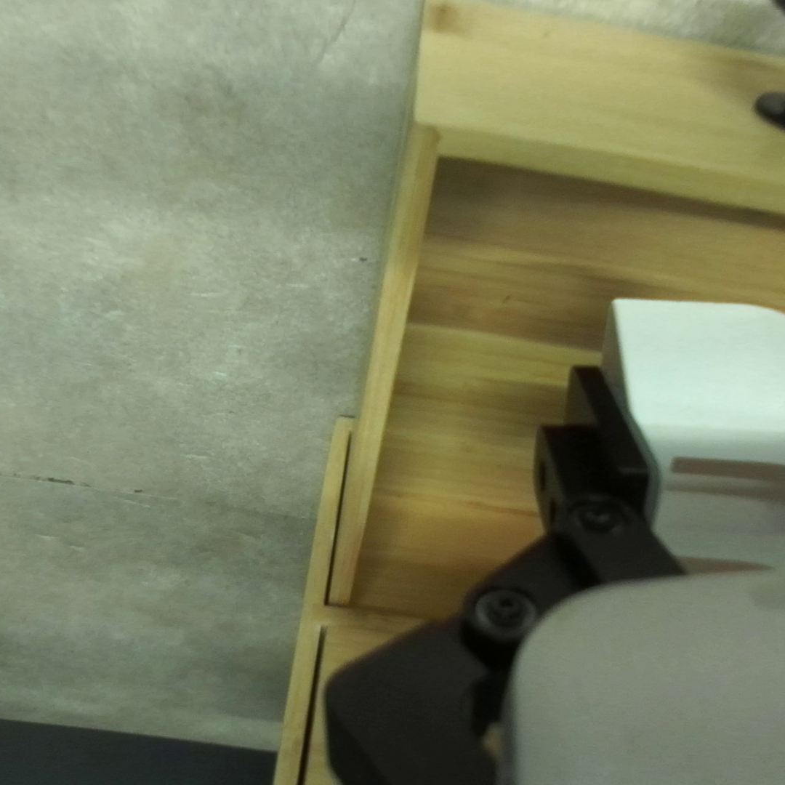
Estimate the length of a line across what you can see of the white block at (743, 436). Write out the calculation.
Actual size ≈ 5.8 cm
Edges: (702, 302), (780, 552)
Size in pixels = √((780 − 702)² + (552 − 302)²) = 262 px
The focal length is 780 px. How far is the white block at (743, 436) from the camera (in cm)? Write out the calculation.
Distance = focal length × actual size ÷ size in pixels = 780 × 5.8 ÷ 262 = 17.3 cm
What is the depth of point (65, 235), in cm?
24.1
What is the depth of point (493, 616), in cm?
10.2
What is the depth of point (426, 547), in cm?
28.2
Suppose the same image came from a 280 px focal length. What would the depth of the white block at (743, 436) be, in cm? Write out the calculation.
Distance = focal length × actual size ÷ size in pixels = 280 × 5.8 ÷ 262 = 6.2 cm
